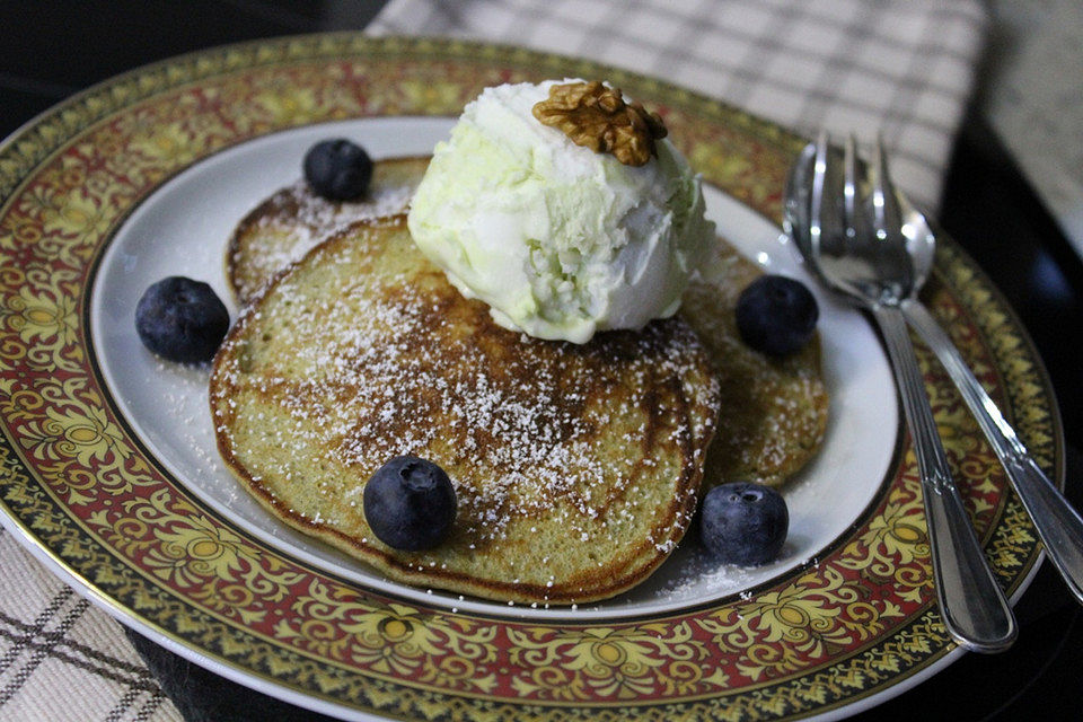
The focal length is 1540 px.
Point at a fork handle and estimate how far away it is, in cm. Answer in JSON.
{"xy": [947, 512], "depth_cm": 29.7}
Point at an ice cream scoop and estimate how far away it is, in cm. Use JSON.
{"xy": [557, 222], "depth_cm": 29.7}
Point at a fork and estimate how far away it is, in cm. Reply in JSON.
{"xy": [883, 291], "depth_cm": 36.2}
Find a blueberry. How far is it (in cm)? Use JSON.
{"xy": [410, 503], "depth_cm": 26.9}
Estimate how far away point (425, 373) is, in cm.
30.1
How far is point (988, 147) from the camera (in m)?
0.477
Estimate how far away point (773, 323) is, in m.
0.333
